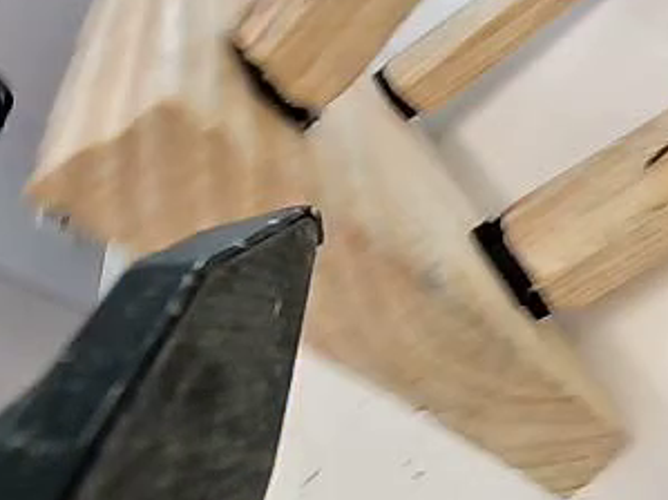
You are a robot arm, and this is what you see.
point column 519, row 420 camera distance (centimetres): 16
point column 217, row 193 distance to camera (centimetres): 12
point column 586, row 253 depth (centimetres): 18
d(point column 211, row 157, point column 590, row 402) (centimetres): 10
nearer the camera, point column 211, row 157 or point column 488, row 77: point column 211, row 157
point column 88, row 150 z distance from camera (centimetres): 12
